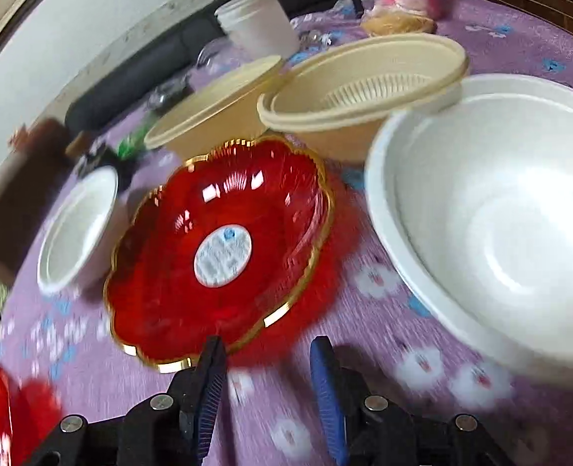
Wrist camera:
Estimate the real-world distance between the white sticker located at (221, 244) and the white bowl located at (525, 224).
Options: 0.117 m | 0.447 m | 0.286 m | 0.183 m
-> 0.183 m
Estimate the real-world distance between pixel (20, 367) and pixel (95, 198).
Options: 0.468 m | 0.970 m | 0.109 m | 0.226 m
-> 0.226 m
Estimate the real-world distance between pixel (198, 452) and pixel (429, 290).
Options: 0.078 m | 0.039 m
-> 0.078 m
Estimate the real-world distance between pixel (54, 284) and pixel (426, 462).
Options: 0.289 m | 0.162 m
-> 0.289 m
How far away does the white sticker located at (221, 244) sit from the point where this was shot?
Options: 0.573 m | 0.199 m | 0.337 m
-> 0.199 m
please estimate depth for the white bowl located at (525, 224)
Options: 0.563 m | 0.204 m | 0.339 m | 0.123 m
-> 0.123 m
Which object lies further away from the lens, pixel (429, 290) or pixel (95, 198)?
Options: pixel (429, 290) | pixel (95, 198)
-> pixel (95, 198)
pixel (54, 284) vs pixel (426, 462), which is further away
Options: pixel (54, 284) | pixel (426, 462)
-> pixel (54, 284)
